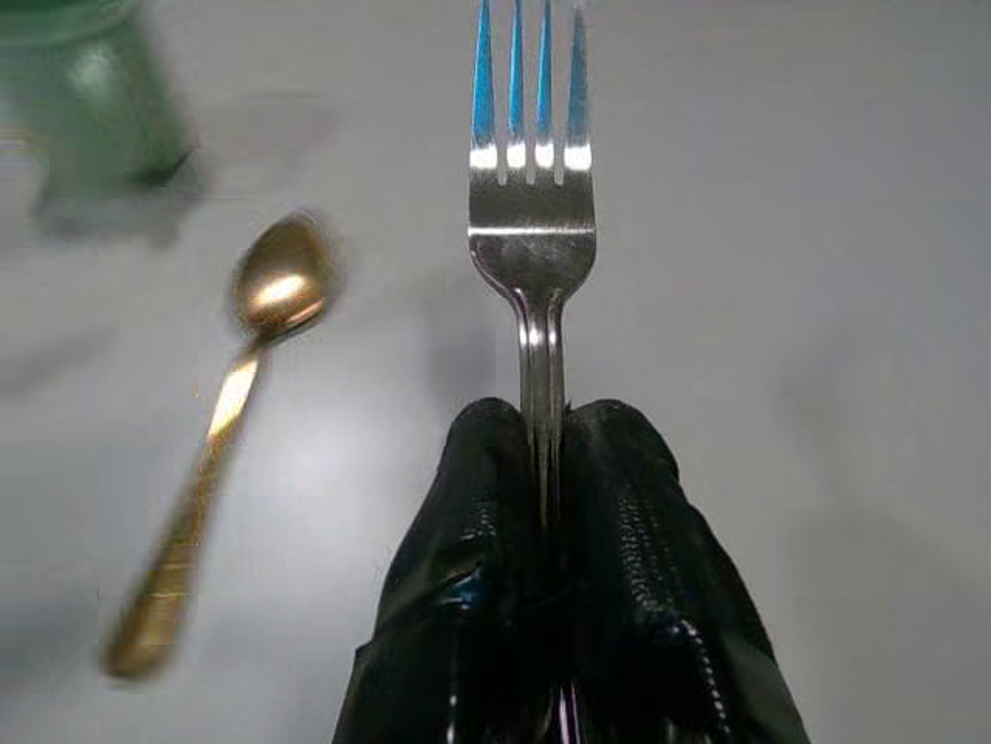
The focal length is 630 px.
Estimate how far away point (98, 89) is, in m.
0.281
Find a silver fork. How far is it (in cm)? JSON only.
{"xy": [531, 225], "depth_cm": 11.5}
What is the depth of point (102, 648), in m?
0.167
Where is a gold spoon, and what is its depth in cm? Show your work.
Location: (284, 275)
Edges: (110, 673), (310, 221)
Size in the image = sqrt((310 - 110)^2 + (673 - 221)^2) = 494 px
Real size ≈ 17.7 cm
Distance from the camera = focal length * real size / size in the image = 630 * 17.7 / 494 = 22.6 cm
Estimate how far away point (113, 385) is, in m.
0.228
